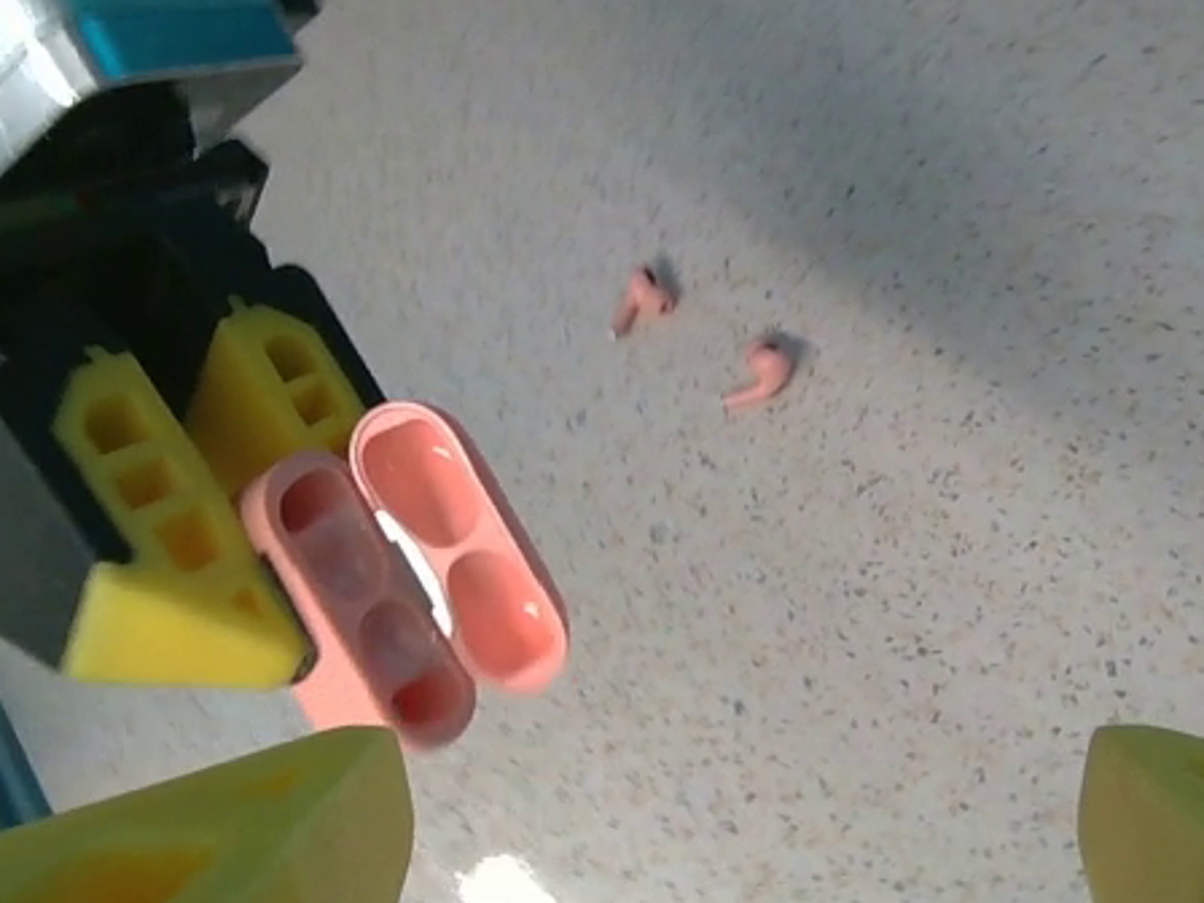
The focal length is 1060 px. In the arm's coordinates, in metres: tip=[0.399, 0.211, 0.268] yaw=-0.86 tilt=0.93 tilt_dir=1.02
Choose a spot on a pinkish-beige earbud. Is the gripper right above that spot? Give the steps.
Pinkish-beige earbud: at (767, 356)
Spot straight below the gripper: (1077, 818)
Offset right in the image ≈ -0.088 m
Offset up in the image ≈ 0.161 m
Image right, in the arm's axes = (cos(yaw), sin(yaw)) = (cos(-0.86), sin(-0.86)) = (0.652, -0.758)
Image up, in the arm's axes = (-sin(yaw), cos(yaw)) = (0.758, 0.652)
Move = offset right · image right + offset up · image up = -0.088 · (0.652, -0.758) + 0.161 · (0.758, 0.652) = (0.065, 0.172) m
Goal = tip + move = (0.399, 0.211) + (0.065, 0.172) = (0.464, 0.383) m
Distance to move = √(0.065² + 0.172²) = 0.184 m
Lined up (within 0.02 m)? 0.184 ≥ 0.02, so no
